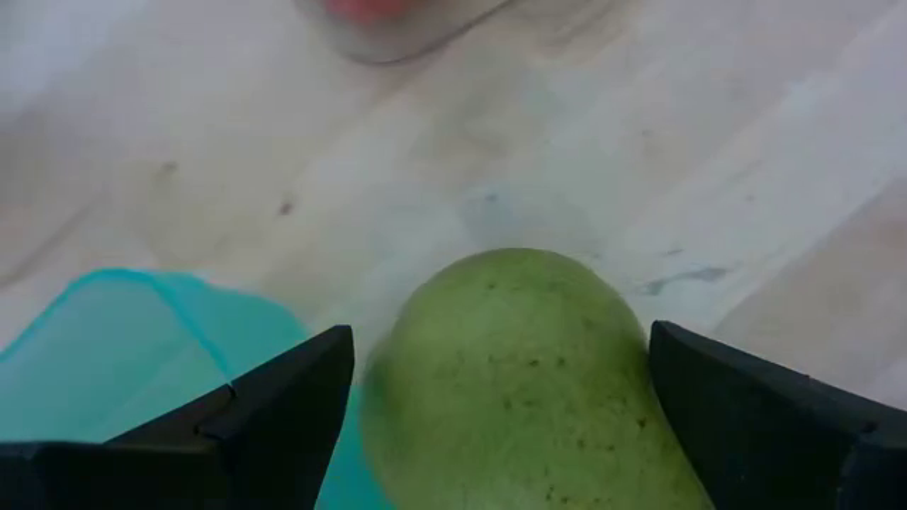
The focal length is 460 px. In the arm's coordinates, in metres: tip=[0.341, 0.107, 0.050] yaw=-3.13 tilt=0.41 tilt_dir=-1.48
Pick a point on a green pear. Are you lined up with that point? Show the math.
Green pear: pixel (525, 383)
Where the gripper would land: (499, 339)
Error right in the image ≈ 0.005 m
Error up in the image ≈ -0.008 m
Image right, in the arm's axes = (cos(yaw), sin(yaw)) = (cos(-3.13), sin(-3.13)) = (-1.000, -0.012)
Image up, in the arm's axes = (-sin(yaw), cos(yaw)) = (0.012, -1.000)
Move = error right × image right + error up × image up = 0.005 × (-1.000, -0.012) + (-0.008) × (0.012, -1.000) = (-0.005, 0.008) m
Target = tip + move = (0.341, 0.107) + (-0.005, 0.008) = (0.336, 0.115) m
Length of the move = √((-0.005)² + 0.008²) = 0.009 m
Lined up (within 0.02 m)? 0.009 < 0.02, so yes
